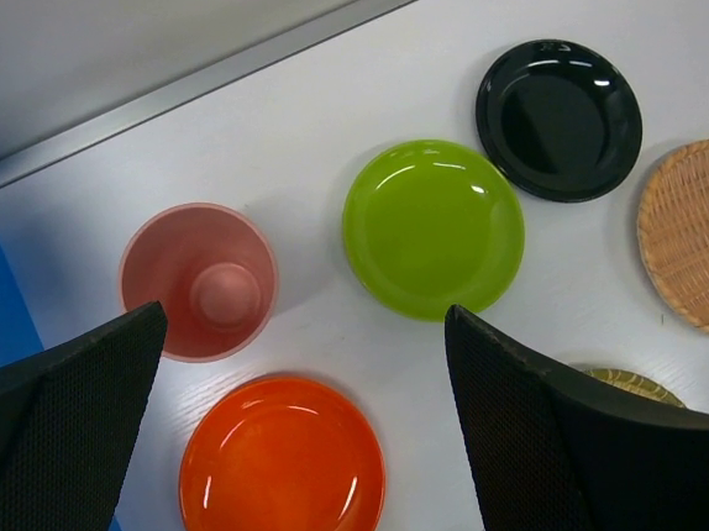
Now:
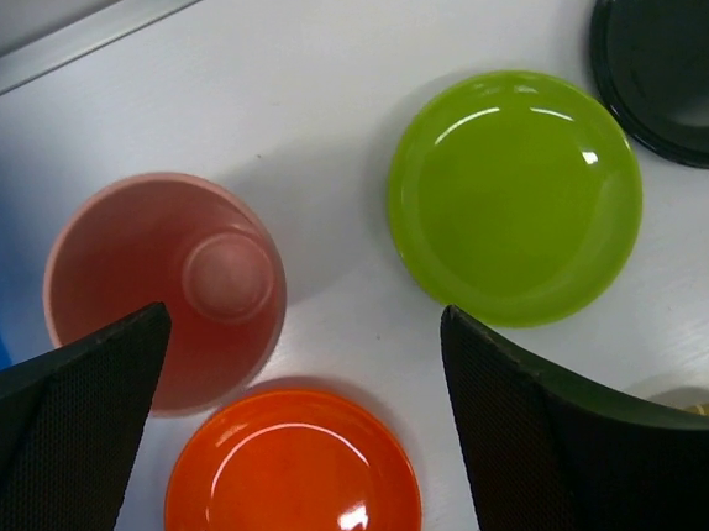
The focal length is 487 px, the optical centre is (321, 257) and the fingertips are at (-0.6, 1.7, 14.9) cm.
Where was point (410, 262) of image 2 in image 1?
[363, 277]
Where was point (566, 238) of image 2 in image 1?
[473, 254]
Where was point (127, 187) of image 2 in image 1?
[171, 214]
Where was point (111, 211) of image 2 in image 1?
[156, 235]
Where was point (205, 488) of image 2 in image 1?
[214, 464]
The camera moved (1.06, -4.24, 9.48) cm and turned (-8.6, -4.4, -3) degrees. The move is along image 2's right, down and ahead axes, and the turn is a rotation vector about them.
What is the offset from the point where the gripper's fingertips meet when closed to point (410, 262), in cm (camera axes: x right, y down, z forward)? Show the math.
Match in image 1: (363, 277)
Lens distortion: small
With the camera's turn undone = (363, 277) rotated by (8.6, 4.4, 3) degrees = (402, 207)
Parallax in y = 207 − 262 = -55 px
Pixels from centre = 207 − 257 = -50 px
Depth = (focal length × move down − pixels from centre × move ahead) ÷ parallax = (487 × (-4.24) − (-50) × 9.48) ÷ (-55) = (-2064.88 − (-474)) ÷ (-55) = -1590.88 ÷ (-55) = 28.9 cm
Right of the camera = (x − centre x) × depth ÷ focal length = (410 − 321) × 28.9 ÷ 487 = 5.3 cm
Down from the camera = (y − centre y) × depth ÷ focal length = (262 − 257) × 28.9 ÷ 487 = 0.3 cm
Offset = (right, down, depth) − fingertips = (5.3, 0.3, 28.9) − (-0.6, 1.7, 14.9) = (5.9, -1.4, 14.0) cm
Is that point where the fingertips would close? no
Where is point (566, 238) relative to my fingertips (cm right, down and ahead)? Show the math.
Match in image 1: (473, 254)
Lens distortion: small
With the camera's turn undone = (473, 254) rotated by (8.6, 4.4, 3) degrees = (519, 189)
Parallax in y = 189 − 238 = -49 px
Pixels from centre = 189 − 257 = -68 px
Depth = (focal length × move down − pixels from centre × move ahead) ÷ parallax = (487 × (-4.24) − (-68) × 9.48) ÷ (-49) = (-2064.88 − (-644.64)) ÷ (-49) = -1420.24 ÷ (-49) = 29.0 cm
Right of the camera = (x − centre x) × depth ÷ focal length = (566 − 321) × 29.0 ÷ 487 = 14.6 cm
Down from the camera = (y − centre y) × depth ÷ focal length = (238 − 257) × 29.0 ÷ 487 = -1.1 cm
Offset = (right, down, depth) − fingertips = (14.6, -1.1, 29.0) − (-0.6, 1.7, 14.9) = (15.2, -2.8, 14.1) cm
Is that point where the fingertips would close? no
